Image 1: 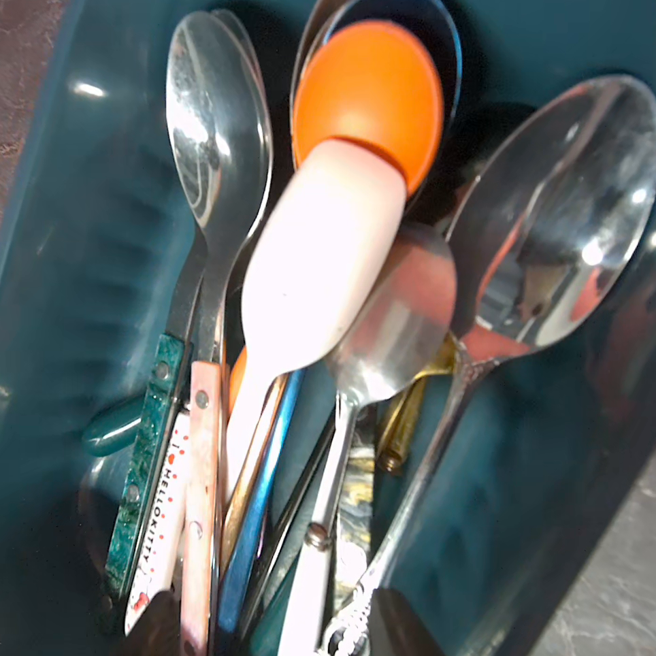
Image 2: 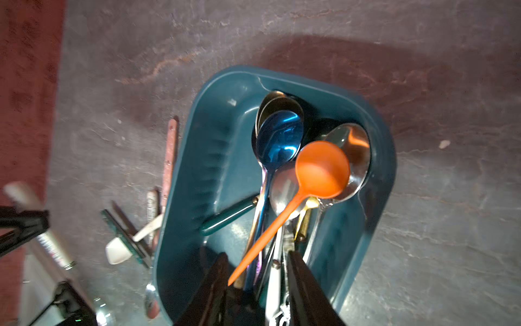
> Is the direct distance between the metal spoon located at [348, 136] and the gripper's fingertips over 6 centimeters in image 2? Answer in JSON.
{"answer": true}
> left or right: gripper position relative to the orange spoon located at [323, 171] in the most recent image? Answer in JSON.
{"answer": "left"}
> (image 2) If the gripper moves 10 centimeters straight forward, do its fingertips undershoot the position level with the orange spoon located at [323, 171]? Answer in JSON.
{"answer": false}
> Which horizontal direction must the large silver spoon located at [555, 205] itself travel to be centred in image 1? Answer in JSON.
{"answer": "left"}
